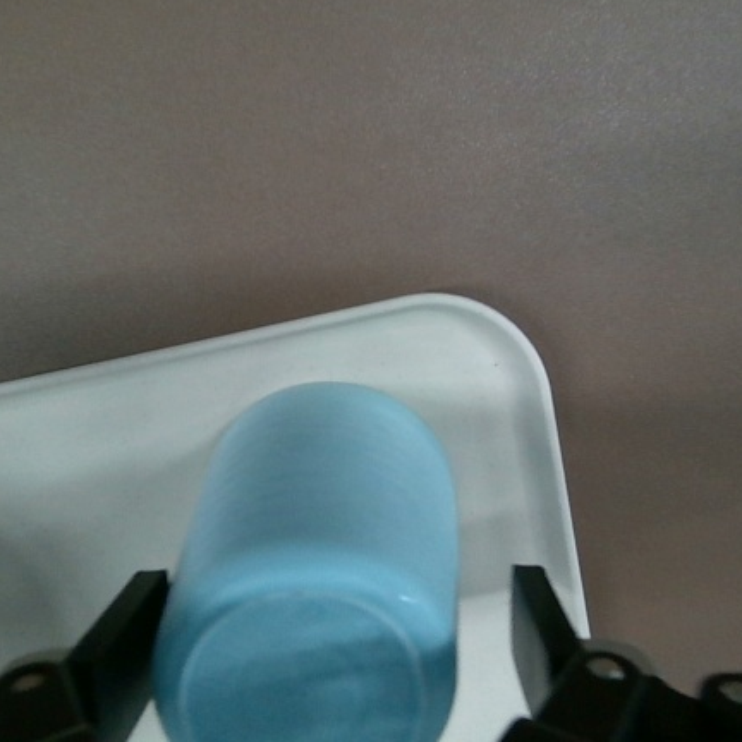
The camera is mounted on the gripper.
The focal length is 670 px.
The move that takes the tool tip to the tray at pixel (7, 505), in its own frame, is 0.10 meters left, 0.01 meters up and 0.03 meters forward.
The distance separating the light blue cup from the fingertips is 0.05 meters.
